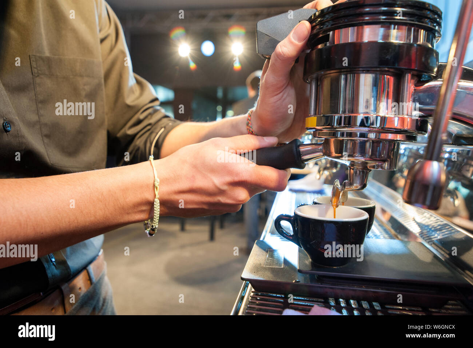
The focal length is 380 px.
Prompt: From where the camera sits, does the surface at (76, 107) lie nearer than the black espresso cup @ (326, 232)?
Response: no

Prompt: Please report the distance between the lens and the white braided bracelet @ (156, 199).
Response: 342 mm

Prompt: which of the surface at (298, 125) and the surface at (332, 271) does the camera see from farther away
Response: the surface at (298, 125)

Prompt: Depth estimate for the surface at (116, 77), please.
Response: 504 mm

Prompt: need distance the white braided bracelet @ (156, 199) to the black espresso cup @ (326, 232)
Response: 149 mm

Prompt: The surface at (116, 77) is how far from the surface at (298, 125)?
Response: 246 mm

